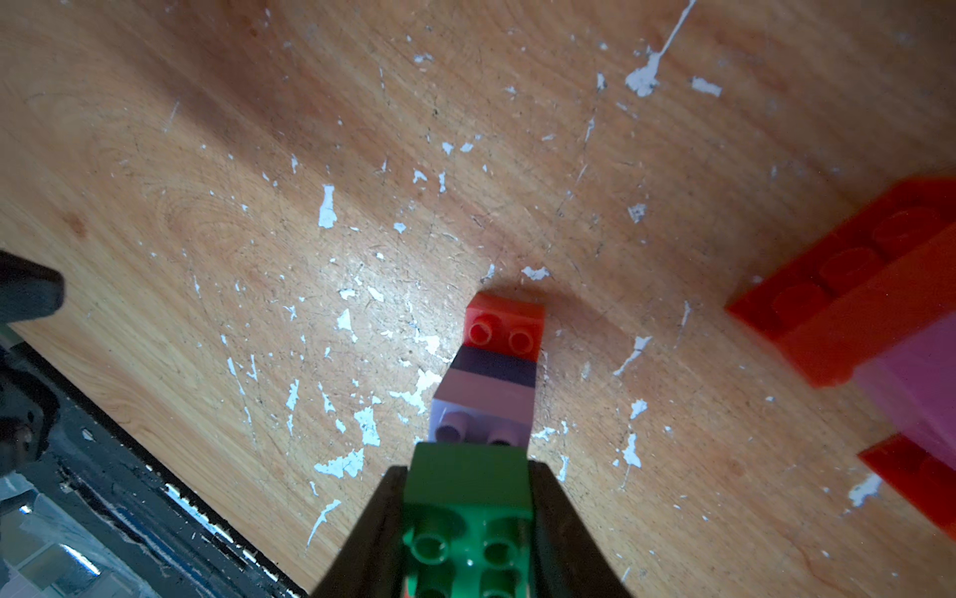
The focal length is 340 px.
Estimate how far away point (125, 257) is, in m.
0.200
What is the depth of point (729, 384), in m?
0.138
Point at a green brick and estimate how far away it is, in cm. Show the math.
Location: (466, 503)
Edges: (403, 520), (532, 520)
Span in the image = 532 - 403 = 129 px
Real span ~ 2.8 cm
Distance = focal length * real span / span in the image = 340 * 2.8 / 129 = 7.4 cm
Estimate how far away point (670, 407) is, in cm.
14.6
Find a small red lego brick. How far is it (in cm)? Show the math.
Location: (502, 322)
Edges: (465, 318), (542, 334)
Span in the image = sqrt((542 - 465)**2 + (334 - 318)**2) = 79 px
Real span ~ 3.1 cm
Distance = focal length * real span / span in the image = 340 * 3.1 / 79 = 13.3 cm
